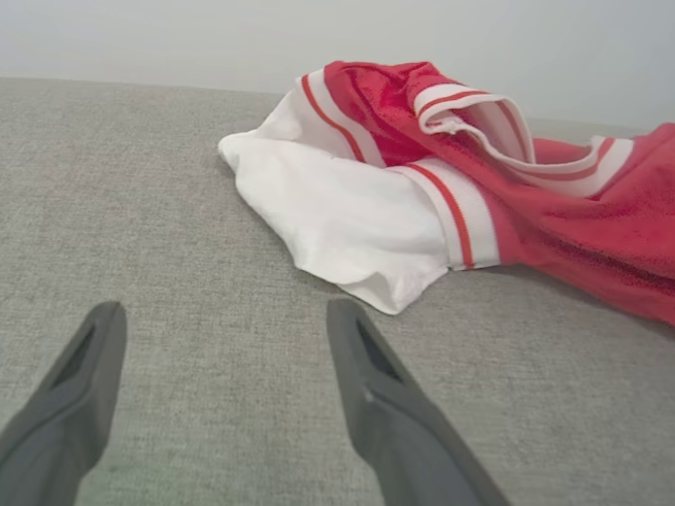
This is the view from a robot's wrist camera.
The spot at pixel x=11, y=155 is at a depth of 256mm.
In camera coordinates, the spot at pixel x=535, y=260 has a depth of 227mm.
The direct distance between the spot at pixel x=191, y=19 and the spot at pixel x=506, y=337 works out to 421mm.
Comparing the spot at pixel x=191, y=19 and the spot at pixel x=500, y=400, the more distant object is the spot at pixel x=191, y=19.
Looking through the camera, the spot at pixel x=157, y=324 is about 184mm away.
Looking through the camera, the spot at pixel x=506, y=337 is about 207mm away.
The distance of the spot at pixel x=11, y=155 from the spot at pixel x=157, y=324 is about 159mm.
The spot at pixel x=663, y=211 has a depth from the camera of 207mm.
